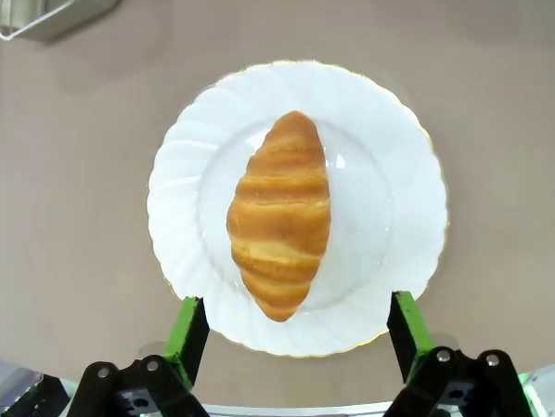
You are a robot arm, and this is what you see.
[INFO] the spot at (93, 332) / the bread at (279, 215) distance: 0.26 meters
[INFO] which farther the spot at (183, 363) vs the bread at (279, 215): the bread at (279, 215)
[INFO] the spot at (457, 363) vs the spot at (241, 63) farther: the spot at (241, 63)
